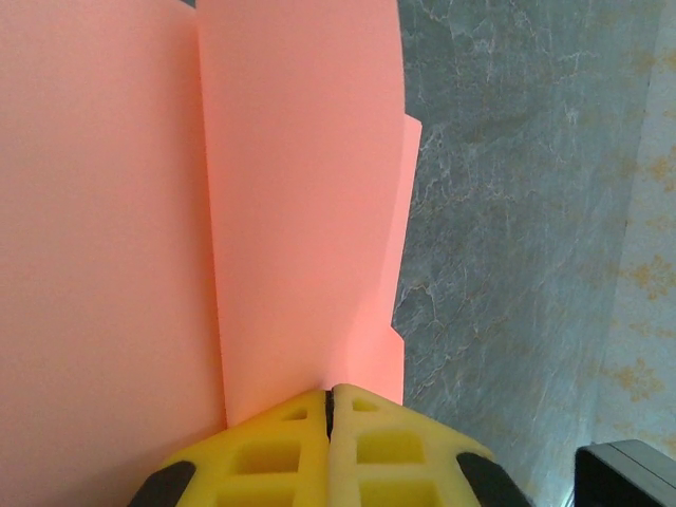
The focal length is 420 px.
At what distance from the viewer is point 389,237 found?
4.33 inches

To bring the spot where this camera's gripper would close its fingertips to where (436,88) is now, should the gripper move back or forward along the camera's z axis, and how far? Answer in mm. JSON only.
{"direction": "forward", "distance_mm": 25}

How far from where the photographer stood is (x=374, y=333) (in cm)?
11.0

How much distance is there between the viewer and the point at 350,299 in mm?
100

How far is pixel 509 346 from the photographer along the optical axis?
0.205 m

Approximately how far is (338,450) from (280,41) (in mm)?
69

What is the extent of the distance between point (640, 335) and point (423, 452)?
630 mm

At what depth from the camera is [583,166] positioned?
0.279m

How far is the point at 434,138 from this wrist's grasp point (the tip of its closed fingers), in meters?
0.079

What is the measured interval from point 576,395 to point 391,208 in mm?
380

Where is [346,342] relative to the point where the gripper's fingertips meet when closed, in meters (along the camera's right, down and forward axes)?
(0.002, -0.013, 0.007)

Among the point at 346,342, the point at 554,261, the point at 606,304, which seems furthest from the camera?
the point at 606,304

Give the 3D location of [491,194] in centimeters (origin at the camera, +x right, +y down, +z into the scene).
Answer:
(6.1, -2.3, 16.0)

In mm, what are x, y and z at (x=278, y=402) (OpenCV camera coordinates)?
(-11, 31, 86)

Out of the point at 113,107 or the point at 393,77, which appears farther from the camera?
the point at 393,77

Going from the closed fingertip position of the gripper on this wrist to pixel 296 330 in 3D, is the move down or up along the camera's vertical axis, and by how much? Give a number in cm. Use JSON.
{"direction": "up", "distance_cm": 1.9}

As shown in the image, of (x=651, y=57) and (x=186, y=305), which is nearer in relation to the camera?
(x=186, y=305)

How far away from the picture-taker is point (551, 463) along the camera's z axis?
1.112ft

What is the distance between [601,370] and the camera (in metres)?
0.517

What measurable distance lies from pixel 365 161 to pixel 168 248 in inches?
2.02

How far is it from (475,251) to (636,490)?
0.087m

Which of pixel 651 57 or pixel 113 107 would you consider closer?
pixel 113 107

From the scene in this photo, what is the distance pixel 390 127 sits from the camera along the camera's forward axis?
0.103m

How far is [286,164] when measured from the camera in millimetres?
78

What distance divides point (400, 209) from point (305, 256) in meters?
0.038

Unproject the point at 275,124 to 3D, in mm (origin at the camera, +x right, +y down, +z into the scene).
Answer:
(-10, -24, 75)

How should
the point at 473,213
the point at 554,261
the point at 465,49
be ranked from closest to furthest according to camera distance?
the point at 465,49, the point at 473,213, the point at 554,261
